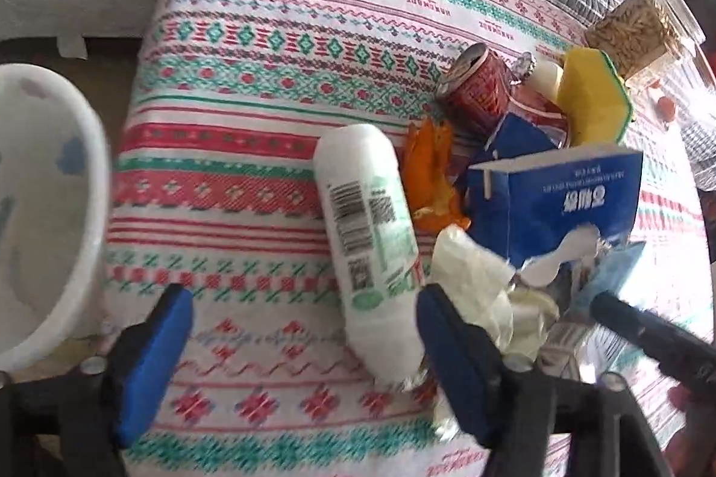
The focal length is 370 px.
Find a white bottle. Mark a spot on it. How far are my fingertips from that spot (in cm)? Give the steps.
Where the fingertips would meet: pixel (302, 292), depth ≈ 13.1 cm
White bottle: pixel (370, 244), depth ≈ 14.2 cm
Forward = object depth - fingertip depth = 14.2 - 13.1 = 1.1 cm
Right of the fingertips ≈ 2.6 cm
Down from the fingertips ≈ -1.6 cm
Distance = √(forward² + right² + down²) = √(1.1² + 2.6² + (-1.6)²) = 3.2 cm
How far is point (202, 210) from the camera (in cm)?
16.3
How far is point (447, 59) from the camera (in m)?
0.235
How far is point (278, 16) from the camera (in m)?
0.208
